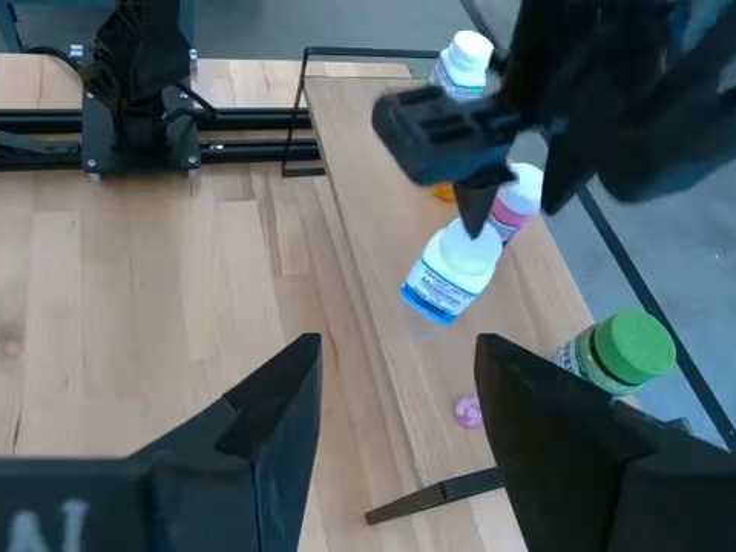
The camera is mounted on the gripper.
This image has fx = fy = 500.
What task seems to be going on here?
Robot arms seem to be handling small bottles on a wooden shelf.

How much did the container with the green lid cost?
Can't tell from the photo

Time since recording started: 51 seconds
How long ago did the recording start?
51 seconds ago

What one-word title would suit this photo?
Robotics

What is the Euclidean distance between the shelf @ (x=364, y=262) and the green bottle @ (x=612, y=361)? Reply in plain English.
Approximately 191 millimetres.

